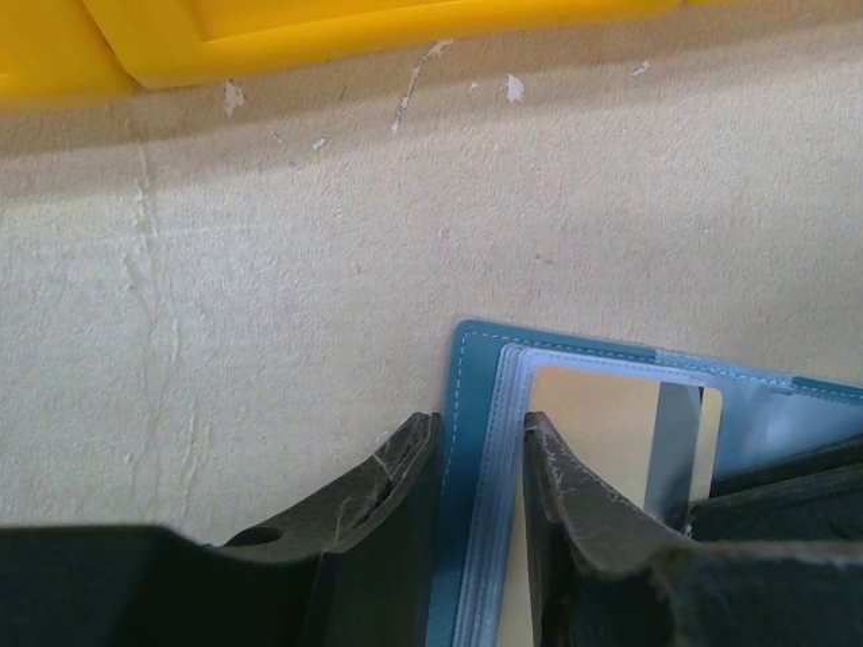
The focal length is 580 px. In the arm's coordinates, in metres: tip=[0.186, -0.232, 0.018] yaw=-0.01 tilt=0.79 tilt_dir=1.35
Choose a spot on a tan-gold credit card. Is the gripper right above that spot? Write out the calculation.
Tan-gold credit card: at (637, 425)
Where the gripper would land: (477, 418)
Gap right in the picture: about 0.045 m
Gap up in the picture: about -0.004 m
Picture right, in the arm's axes = (cos(yaw), sin(yaw)) = (cos(-0.01), sin(-0.01)) = (1.000, -0.010)
Picture up, in the arm's axes = (-sin(yaw), cos(yaw)) = (0.010, 1.000)
Move = gap right * picture right + gap up * picture up = 0.045 * (1.000, -0.010) + (-0.004) * (0.010, 1.000) = (0.045, -0.004) m
Goal = tip + move = (0.186, -0.232) + (0.045, -0.004) = (0.231, -0.236) m
Length of the move = sqrt(0.045^2 + (-0.004)^2) = 0.045 m
Lined up (within 0.02 m)? 0.045 >= 0.02, so no
